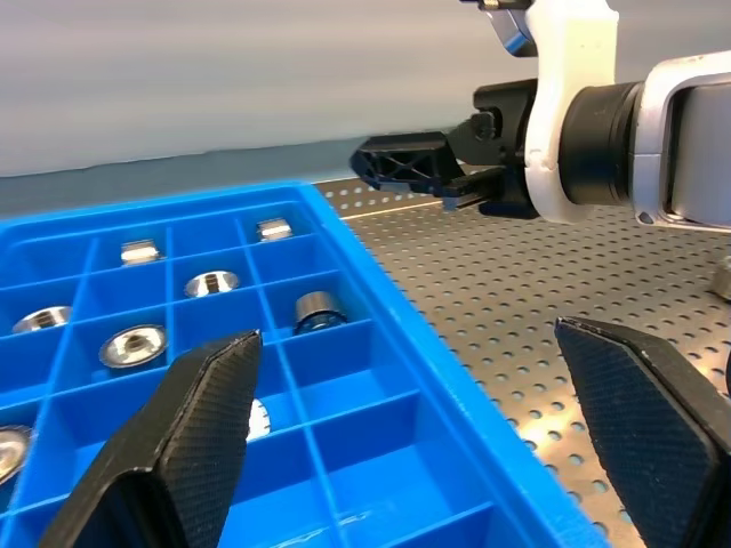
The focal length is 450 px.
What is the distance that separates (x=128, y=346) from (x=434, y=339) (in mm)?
153

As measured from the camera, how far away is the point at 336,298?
256 mm

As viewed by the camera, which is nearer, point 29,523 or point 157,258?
point 29,523

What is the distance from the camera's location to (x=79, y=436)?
0.646ft

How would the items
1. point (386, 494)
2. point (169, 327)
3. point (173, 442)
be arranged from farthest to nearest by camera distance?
point (169, 327), point (386, 494), point (173, 442)

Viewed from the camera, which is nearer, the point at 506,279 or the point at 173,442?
the point at 173,442

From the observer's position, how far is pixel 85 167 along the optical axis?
539 millimetres

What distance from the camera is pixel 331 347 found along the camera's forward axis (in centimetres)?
22.9

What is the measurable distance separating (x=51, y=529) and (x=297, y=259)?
0.831 ft

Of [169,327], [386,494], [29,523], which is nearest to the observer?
[29,523]

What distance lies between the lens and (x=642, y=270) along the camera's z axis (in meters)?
0.378

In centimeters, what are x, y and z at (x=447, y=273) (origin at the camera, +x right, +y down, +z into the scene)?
(6.2, -0.1, 35.3)

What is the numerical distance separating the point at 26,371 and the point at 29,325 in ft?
0.096

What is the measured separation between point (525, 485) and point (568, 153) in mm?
119

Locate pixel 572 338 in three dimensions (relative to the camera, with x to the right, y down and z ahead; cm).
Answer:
(4.5, 1.4, 9.8)

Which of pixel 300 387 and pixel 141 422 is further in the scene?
pixel 300 387

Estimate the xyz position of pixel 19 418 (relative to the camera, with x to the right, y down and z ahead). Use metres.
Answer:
(-0.143, 0.059, 0.184)

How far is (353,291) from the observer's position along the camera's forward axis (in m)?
0.250

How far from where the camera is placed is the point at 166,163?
0.553m

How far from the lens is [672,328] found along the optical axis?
1.023 ft

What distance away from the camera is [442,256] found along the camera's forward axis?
1.234 feet

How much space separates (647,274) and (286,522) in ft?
1.123

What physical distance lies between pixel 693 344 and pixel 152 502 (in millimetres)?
343
